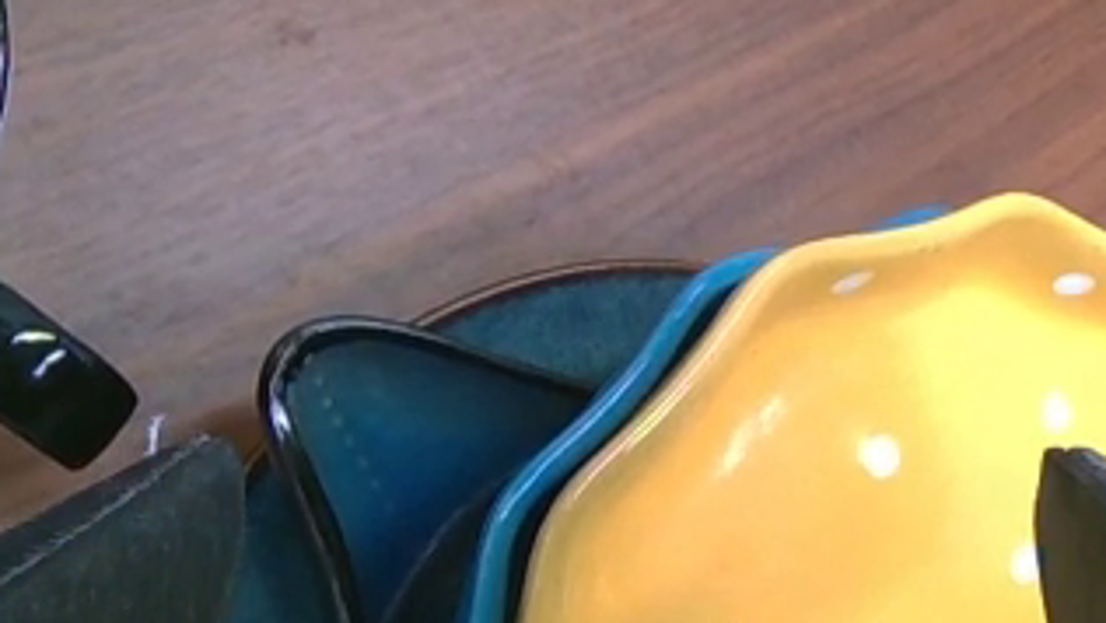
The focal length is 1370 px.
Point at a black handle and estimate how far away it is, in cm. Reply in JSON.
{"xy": [47, 386], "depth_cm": 18.7}
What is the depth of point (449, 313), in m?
0.26
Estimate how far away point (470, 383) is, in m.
0.24
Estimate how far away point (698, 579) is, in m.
0.21
